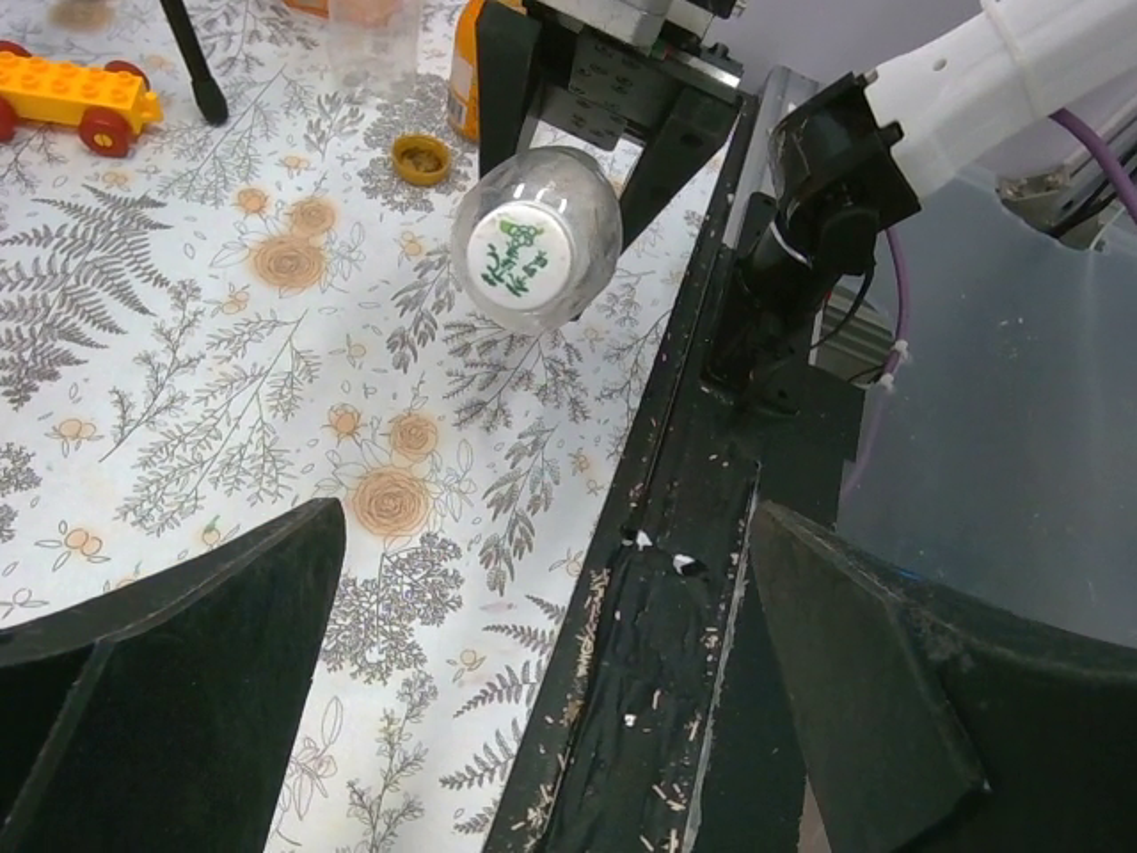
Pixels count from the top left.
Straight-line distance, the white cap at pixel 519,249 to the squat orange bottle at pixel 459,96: 36 centimetres.
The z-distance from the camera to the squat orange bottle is 49 centimetres.
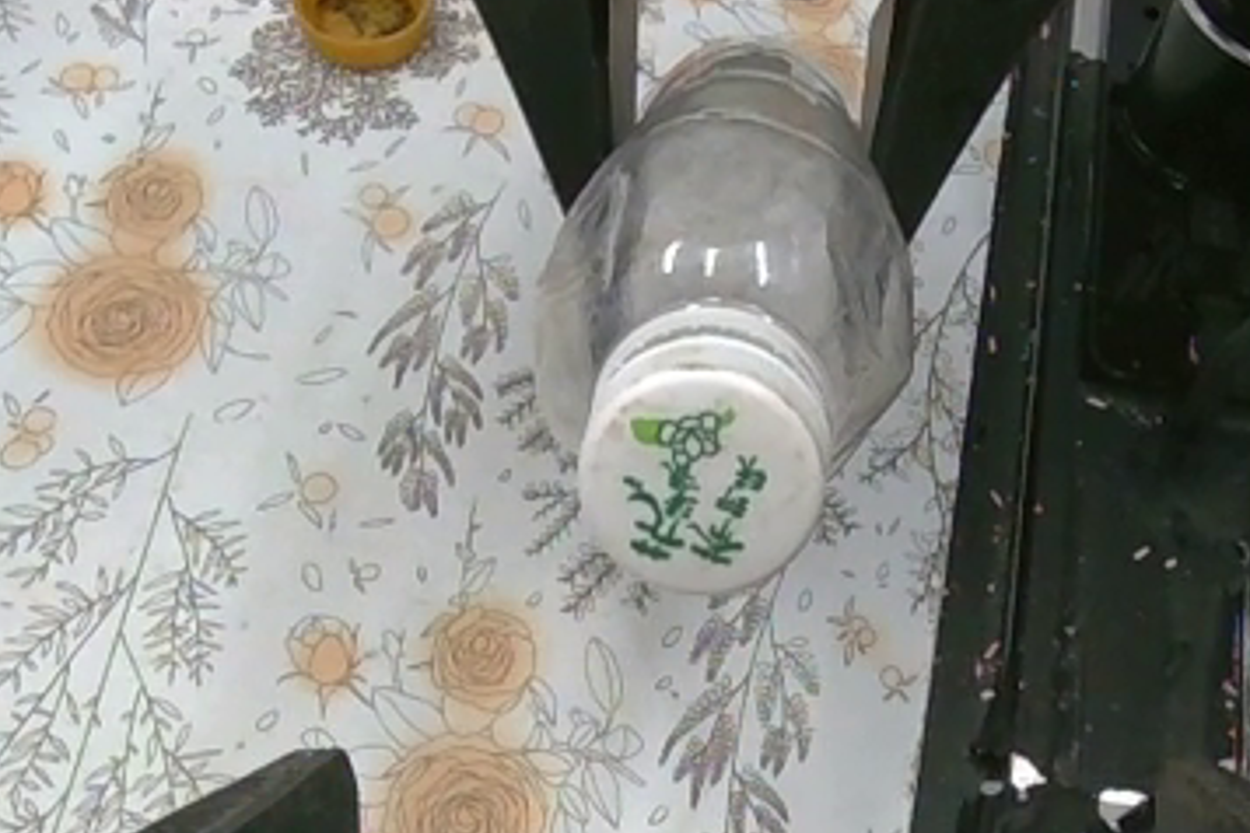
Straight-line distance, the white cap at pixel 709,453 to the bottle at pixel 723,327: 2 centimetres.
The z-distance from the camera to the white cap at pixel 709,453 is 16 centimetres.
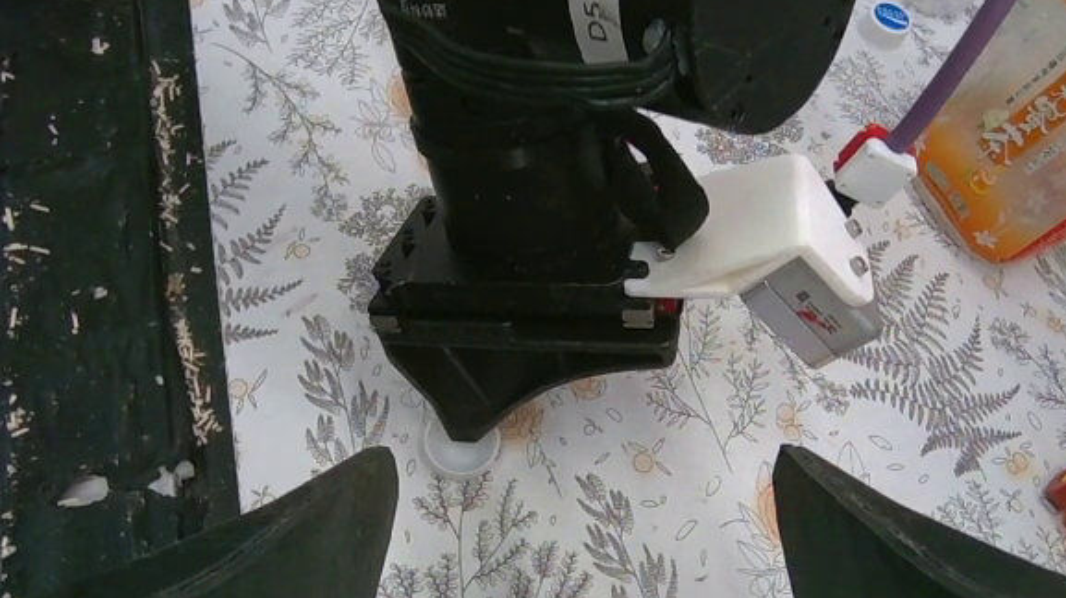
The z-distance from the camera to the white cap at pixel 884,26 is 46 centimetres.
